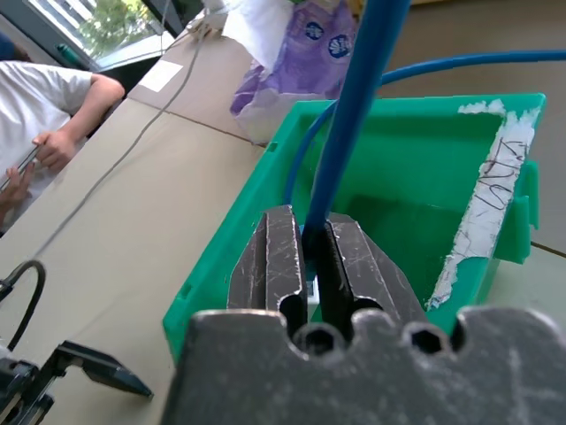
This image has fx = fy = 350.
* **sensor-to-point 424,122 distance:** 15 centimetres
* **point 256,184 depth (from camera):** 19 centimetres
* **point 177,137 depth (from camera):** 46 centimetres
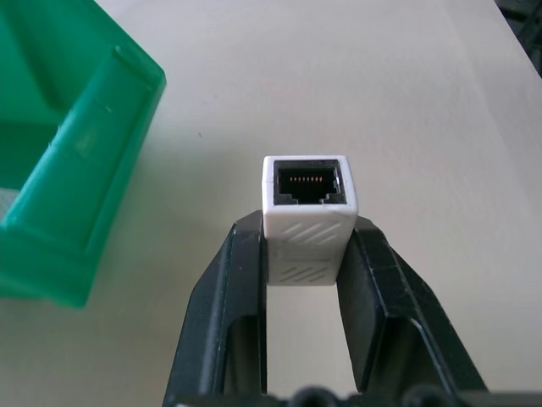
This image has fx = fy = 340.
* **sensor-to-point 84,331 distance:** 11 centimetres
* **the white coupler at pixel 306,217 depth (from camera):** 7 centimetres
* **point 252,117 depth (from camera):** 19 centimetres
